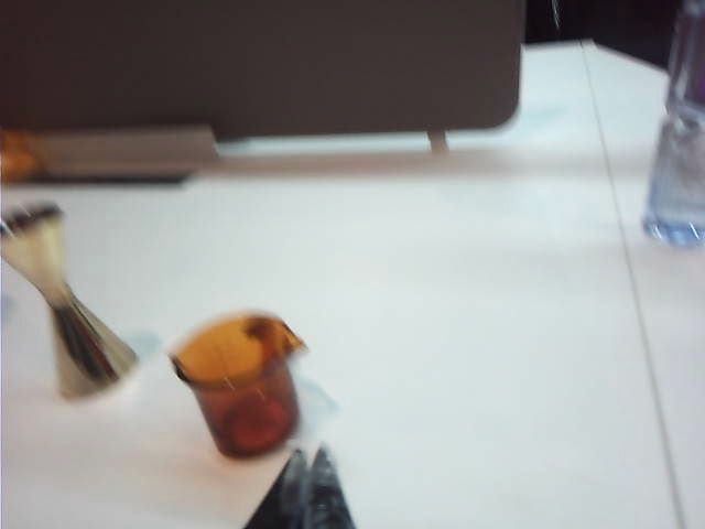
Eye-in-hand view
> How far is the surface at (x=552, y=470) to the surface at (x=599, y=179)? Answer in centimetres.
About 37.2 centimetres.
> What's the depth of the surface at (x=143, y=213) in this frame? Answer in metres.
About 0.606 metres.
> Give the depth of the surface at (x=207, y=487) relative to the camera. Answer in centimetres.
About 25.9 centimetres.
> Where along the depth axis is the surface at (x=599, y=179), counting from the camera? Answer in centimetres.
About 52.3 centimetres.
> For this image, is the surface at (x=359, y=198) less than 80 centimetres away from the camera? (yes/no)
Yes.
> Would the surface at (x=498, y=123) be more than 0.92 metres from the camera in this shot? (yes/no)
No.
